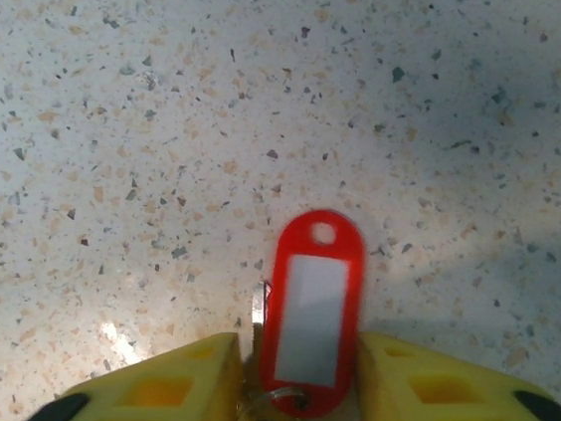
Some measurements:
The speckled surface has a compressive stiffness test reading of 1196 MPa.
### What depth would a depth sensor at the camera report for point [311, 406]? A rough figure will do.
9 cm

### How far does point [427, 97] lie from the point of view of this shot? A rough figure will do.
10 cm

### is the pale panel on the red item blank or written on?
It looks blank.

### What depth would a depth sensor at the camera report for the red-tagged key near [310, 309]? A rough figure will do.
10 cm

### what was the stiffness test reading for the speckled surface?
The reading was 1196 MPa.

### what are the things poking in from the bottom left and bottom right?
yellow gripper fingers

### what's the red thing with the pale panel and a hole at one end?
a key tag

